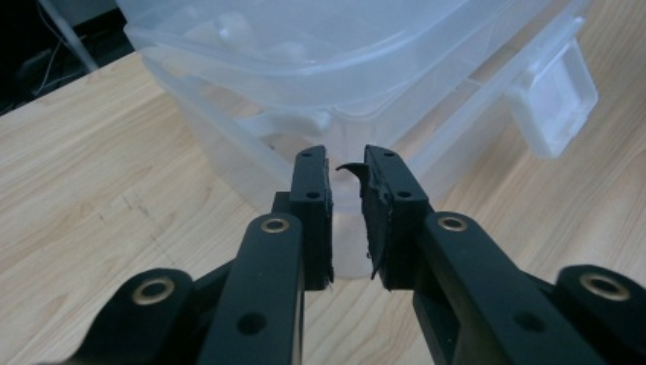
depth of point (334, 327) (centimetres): 19.3
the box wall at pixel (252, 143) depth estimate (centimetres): 16.7
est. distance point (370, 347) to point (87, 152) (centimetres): 29.1
